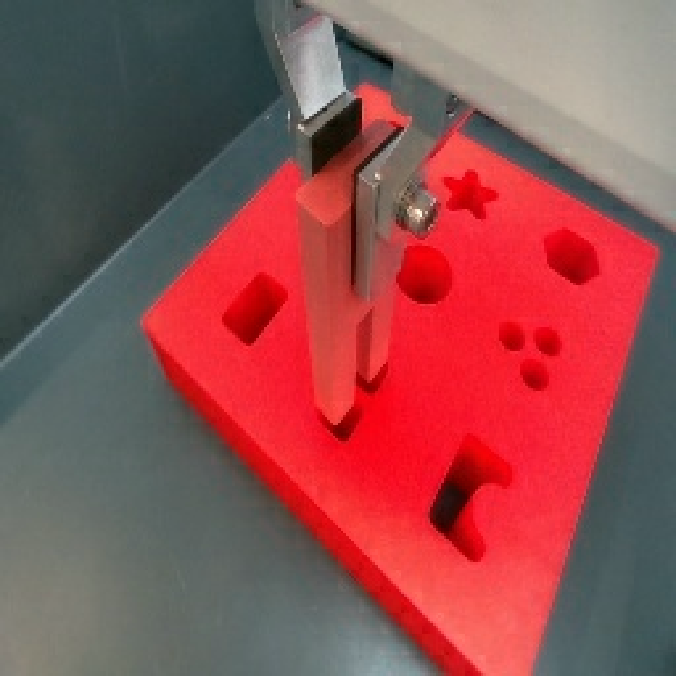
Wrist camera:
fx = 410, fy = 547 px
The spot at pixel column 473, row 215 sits 295 mm from the camera.
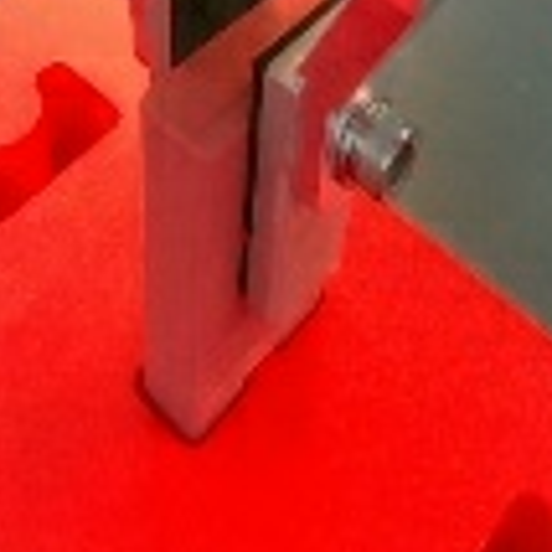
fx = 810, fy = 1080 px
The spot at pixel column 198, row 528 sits 143 mm from the camera.
